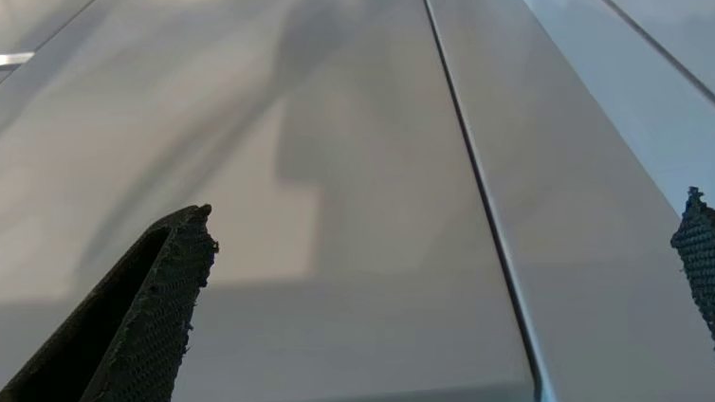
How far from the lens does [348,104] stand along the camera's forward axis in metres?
0.365

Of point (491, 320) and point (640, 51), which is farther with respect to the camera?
point (640, 51)

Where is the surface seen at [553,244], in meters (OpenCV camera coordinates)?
(0.078, 0.017, 0.239)

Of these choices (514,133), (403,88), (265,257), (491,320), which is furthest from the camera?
(403,88)

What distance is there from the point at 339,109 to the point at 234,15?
0.219m

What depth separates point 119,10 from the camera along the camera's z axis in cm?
58.3

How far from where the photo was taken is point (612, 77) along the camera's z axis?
1.022 ft

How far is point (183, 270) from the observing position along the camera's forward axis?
0.108 metres

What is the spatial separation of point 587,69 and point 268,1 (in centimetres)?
31.4

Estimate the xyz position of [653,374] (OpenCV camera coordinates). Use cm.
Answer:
(9.2, 5.4, 18.2)

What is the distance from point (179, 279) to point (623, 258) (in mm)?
181

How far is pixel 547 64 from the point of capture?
0.383 meters

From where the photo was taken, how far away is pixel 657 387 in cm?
17.8

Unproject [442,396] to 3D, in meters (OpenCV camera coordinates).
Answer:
(0.027, 0.062, 0.190)

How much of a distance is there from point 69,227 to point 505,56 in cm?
27.5

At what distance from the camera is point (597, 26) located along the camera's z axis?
0.327 meters

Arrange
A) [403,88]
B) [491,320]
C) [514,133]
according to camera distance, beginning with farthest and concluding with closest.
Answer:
[403,88]
[514,133]
[491,320]

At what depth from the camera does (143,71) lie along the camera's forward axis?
445mm

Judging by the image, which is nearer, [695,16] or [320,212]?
[695,16]

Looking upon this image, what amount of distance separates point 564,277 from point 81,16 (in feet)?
1.701

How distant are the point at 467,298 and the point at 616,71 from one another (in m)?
0.158

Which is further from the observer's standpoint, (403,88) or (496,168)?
(403,88)

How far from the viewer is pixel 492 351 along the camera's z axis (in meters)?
0.200
